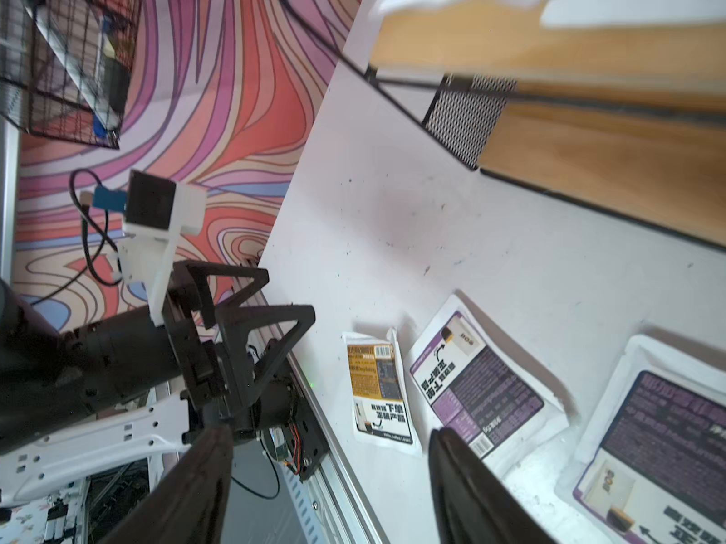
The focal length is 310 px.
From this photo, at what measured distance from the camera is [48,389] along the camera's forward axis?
16.8cm

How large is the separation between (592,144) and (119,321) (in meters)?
0.354

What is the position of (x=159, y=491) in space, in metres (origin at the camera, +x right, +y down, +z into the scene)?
(-0.046, 0.046, 0.065)

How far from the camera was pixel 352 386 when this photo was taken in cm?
37.5

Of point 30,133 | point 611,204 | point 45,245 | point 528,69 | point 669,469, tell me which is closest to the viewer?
point 528,69

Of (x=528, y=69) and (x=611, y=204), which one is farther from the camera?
(x=611, y=204)

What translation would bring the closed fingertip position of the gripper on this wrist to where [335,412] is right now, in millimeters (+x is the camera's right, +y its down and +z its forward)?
(-30, 123, 305)

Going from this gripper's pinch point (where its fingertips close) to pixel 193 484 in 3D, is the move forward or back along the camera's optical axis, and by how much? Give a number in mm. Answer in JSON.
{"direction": "back", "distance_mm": 23}

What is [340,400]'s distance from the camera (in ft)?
1.300

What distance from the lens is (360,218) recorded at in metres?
0.410

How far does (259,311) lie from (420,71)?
6.56 inches

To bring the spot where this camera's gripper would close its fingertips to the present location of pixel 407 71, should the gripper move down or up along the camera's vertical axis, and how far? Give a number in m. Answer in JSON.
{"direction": "up", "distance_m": 0.151}

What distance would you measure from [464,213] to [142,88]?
474mm

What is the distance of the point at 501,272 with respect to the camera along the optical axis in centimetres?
28.1

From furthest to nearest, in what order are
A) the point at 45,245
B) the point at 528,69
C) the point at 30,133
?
the point at 45,245 → the point at 30,133 → the point at 528,69

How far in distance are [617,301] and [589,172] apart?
87 millimetres

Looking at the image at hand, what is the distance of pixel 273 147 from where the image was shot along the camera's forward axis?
561mm

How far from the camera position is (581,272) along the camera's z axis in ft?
0.794

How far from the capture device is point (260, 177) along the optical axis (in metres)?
0.575

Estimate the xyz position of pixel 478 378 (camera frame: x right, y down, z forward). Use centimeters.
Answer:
(9.7, 8.6, 27.1)

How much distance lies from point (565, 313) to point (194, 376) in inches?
10.78

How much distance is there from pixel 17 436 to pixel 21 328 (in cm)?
8.8

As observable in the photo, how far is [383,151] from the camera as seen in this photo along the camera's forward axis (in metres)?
0.397

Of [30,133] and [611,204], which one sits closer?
[611,204]

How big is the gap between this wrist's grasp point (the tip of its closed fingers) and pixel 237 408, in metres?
0.138

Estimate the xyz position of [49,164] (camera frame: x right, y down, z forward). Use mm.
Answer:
(-448, -144, 396)

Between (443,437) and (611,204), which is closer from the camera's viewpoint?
(443,437)
